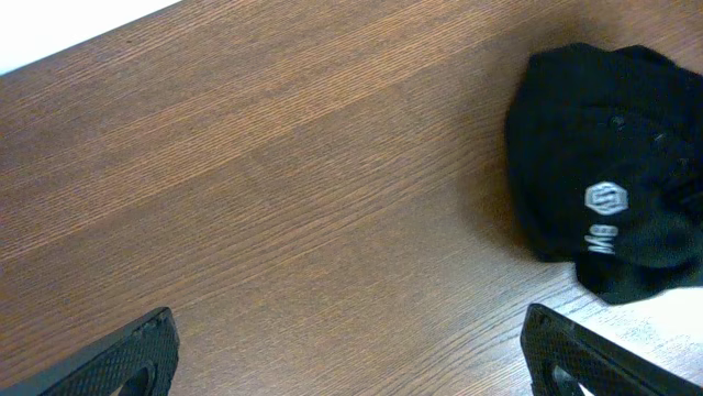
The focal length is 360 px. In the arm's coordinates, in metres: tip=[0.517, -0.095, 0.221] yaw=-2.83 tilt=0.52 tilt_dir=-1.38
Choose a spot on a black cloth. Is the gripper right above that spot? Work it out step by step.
Black cloth: at (604, 121)
Where the gripper would land: (333, 250)
Offset right in the image ~ 0.210 m
Offset up in the image ~ 0.106 m
Image right, in the arm's axes = (cos(yaw), sin(yaw)) = (cos(-2.83), sin(-2.83)) = (-0.952, -0.307)
Image up, in the arm's axes = (-sin(yaw), cos(yaw)) = (0.307, -0.952)
Move = offset right * image right + offset up * image up = 0.210 * (-0.952, -0.307) + 0.106 * (0.307, -0.952) = (-0.167, -0.165) m
New position = tip + move = (0.517, -0.095) + (-0.167, -0.165) = (0.350, -0.260) m
Length of the move = sqrt((-0.167)**2 + (-0.165)**2) = 0.235 m
Lined up (within 0.02 m)? 0.235 >= 0.02, so no
